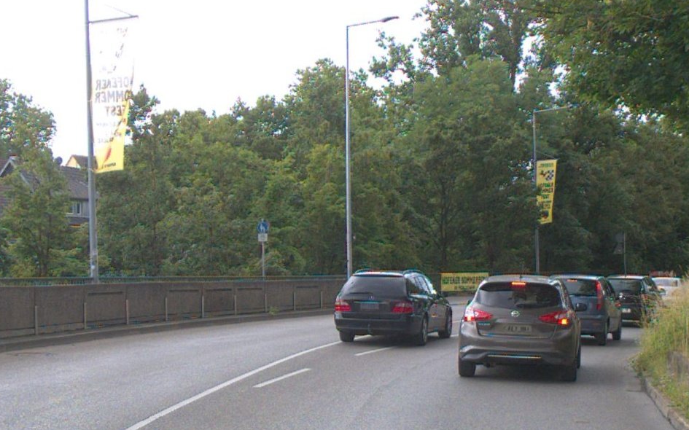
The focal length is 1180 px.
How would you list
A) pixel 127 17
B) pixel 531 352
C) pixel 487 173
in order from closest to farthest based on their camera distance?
1. pixel 531 352
2. pixel 127 17
3. pixel 487 173

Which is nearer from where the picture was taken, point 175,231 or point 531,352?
point 531,352

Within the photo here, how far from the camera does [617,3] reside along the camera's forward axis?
16.0 meters

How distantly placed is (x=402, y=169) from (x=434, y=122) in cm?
426

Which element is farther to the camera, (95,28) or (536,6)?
(95,28)

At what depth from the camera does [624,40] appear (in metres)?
18.5

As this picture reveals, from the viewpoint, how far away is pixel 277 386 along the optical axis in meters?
15.6

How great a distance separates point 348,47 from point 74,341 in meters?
24.6

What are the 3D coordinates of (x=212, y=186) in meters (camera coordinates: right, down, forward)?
(-5.70, -1.19, 50.85)

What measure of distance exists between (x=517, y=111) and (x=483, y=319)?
58.6m

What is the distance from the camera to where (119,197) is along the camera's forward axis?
46.0m

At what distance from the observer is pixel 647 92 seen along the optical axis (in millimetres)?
18329

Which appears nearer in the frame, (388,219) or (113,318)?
(113,318)

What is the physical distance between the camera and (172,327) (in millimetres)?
27326

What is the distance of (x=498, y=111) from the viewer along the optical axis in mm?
68076

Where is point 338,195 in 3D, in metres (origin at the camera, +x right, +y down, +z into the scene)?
(-0.29, -0.87, 55.48)

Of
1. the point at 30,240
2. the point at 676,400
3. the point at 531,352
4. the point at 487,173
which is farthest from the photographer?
the point at 487,173

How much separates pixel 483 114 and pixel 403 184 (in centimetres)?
1108

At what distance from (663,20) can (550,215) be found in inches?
2118

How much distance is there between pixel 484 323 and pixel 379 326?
19.9 ft

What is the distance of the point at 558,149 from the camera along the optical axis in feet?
244

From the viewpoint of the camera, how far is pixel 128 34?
28.2 metres

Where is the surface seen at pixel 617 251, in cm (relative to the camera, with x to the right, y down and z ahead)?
(1843, 237, 7945)
